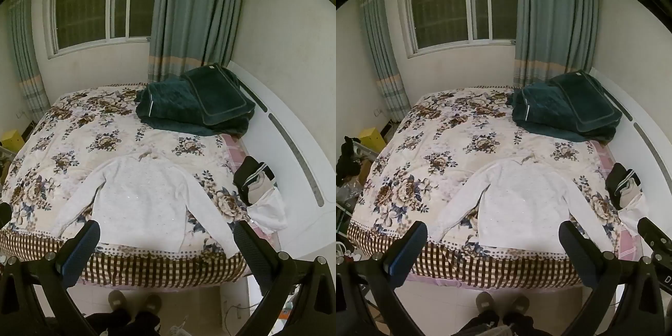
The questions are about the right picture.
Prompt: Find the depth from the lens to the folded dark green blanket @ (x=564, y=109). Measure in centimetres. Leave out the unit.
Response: 109.7

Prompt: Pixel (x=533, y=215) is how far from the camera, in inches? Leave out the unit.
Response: 30.5

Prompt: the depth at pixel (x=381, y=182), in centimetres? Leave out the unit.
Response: 82.8

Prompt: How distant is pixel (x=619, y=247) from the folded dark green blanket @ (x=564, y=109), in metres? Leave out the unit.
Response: 1.019

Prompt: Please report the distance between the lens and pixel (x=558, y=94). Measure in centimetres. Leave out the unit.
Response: 119.1

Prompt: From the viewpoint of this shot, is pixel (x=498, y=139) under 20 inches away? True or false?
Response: false

